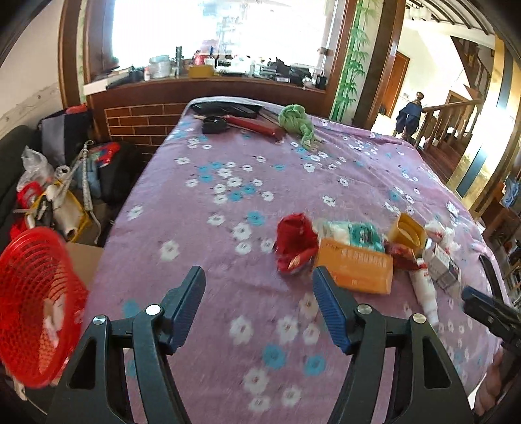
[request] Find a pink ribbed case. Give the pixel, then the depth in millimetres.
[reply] No pink ribbed case in this image
[request] Where in the image do you see the orange box, and how far from the camera (in millimetres)?
[reply] (355, 267), 192 millimeters
